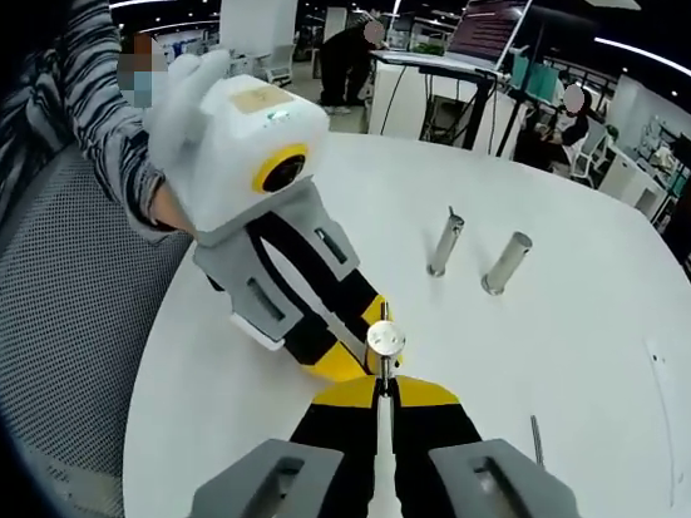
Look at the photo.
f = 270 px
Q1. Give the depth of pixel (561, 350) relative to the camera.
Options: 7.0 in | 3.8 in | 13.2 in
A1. 7.0 in

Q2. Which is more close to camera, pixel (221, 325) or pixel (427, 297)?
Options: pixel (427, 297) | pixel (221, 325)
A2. pixel (221, 325)

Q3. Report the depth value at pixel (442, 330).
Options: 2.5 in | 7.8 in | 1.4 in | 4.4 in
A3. 7.8 in

